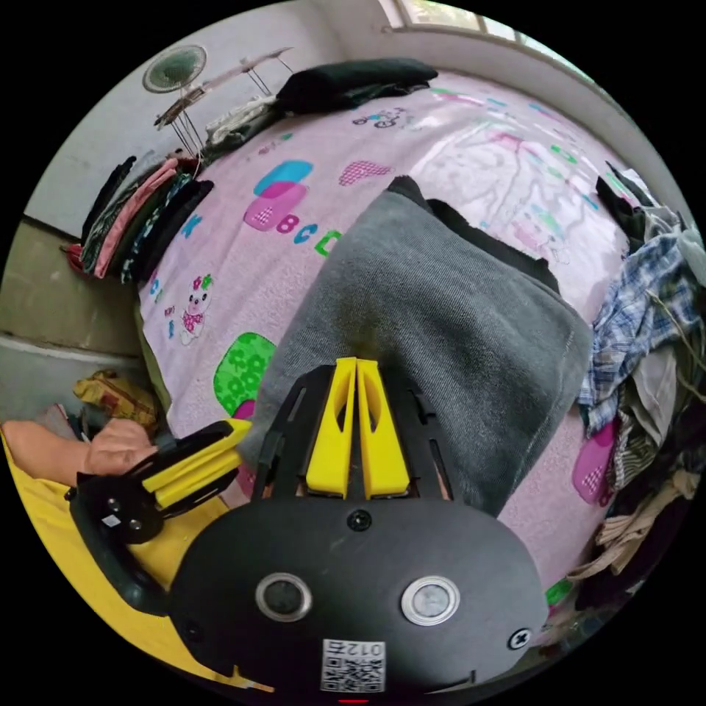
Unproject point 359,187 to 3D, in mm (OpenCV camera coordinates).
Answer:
(8, -319, 305)

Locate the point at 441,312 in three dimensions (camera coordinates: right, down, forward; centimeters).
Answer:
(7.8, -4.2, 17.4)

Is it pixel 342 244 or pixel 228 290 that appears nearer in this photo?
pixel 342 244

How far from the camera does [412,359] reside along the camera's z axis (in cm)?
17.1

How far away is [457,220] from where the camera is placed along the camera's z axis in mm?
226

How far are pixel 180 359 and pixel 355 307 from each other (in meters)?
0.418

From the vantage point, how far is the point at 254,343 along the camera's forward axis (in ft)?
0.958

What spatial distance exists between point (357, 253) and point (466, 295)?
11.5cm

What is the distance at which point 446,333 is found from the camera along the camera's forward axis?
0.170 metres

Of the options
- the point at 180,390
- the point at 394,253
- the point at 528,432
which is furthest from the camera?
the point at 180,390

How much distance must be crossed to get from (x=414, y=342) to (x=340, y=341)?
0.066m

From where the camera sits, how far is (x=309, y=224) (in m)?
0.318

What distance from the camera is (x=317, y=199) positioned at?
32.6 centimetres

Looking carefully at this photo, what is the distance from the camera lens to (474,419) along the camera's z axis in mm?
154

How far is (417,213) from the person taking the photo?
0.209m

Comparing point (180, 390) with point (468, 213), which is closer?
point (468, 213)

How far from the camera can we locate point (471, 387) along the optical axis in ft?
0.524

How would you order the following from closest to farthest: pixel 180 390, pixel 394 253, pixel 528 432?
1. pixel 528 432
2. pixel 394 253
3. pixel 180 390

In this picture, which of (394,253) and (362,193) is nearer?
(394,253)

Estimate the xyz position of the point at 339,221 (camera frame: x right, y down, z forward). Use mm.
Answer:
(-26, -228, 298)

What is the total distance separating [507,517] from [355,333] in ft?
1.064

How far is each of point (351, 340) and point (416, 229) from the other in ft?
0.486

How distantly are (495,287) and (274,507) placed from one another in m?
0.241
